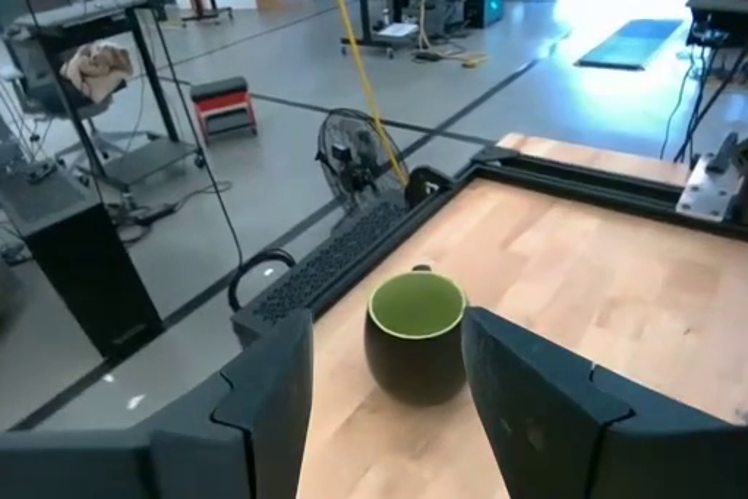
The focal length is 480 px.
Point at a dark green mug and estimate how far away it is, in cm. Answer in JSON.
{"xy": [416, 308], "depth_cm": 44.6}
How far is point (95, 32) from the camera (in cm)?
248.6
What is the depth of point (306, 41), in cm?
531.9
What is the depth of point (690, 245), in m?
0.598
